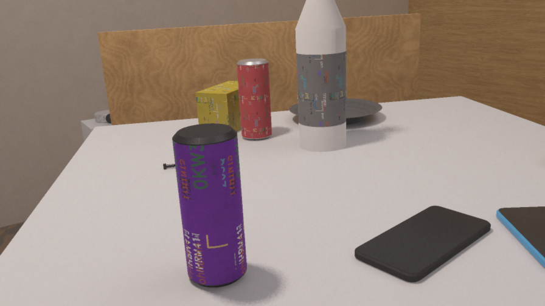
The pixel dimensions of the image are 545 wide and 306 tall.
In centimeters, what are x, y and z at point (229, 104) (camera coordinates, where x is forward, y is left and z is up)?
(87.5, 7.6, 8.7)

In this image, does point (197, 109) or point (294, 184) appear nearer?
point (294, 184)

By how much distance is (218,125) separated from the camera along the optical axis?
416 mm

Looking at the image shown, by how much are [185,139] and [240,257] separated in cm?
11.5

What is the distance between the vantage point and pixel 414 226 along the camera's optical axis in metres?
0.496

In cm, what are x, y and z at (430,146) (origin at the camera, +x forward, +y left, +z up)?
(76.7, -24.6, 1.0)

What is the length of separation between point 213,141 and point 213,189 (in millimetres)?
40

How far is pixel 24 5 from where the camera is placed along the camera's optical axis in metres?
2.566

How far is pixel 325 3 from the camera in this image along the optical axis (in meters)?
0.716

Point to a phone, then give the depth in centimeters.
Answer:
(422,243), 46.3 centimeters

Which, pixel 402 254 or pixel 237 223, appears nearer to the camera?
pixel 237 223

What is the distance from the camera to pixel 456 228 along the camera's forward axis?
1.599 ft

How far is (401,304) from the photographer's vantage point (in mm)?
389

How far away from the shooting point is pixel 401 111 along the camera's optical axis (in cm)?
99.6

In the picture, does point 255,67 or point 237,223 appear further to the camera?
point 255,67

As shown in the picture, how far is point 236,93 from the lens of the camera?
2.938ft

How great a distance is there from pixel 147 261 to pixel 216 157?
15.2cm

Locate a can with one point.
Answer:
(254,99)
